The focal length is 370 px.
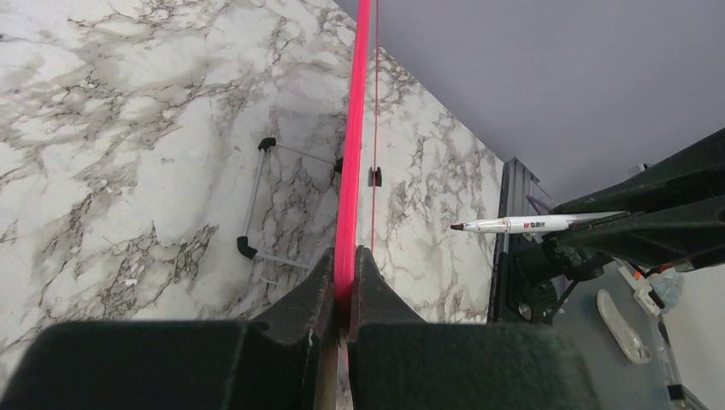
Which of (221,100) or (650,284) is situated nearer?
(221,100)

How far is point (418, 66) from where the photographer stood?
2.599ft

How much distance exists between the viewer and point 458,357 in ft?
0.104

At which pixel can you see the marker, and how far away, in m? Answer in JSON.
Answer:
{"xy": [539, 224], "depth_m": 0.217}

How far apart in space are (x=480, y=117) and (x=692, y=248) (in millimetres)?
650

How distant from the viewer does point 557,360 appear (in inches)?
1.26

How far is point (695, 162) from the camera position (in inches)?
8.19

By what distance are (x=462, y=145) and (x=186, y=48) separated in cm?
52.2

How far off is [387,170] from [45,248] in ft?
1.356

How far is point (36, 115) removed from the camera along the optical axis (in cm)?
31.5

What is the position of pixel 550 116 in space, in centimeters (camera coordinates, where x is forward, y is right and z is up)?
(77.6, 38.8, 19.6)

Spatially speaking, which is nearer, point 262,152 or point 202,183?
point 202,183

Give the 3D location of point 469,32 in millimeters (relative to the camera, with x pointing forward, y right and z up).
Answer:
(717, 202, 346)

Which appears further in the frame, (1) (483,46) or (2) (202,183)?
(1) (483,46)

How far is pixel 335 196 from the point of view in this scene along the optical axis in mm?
479

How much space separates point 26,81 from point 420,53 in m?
0.647

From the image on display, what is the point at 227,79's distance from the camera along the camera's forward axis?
0.464 metres

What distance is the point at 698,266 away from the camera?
0.232 metres
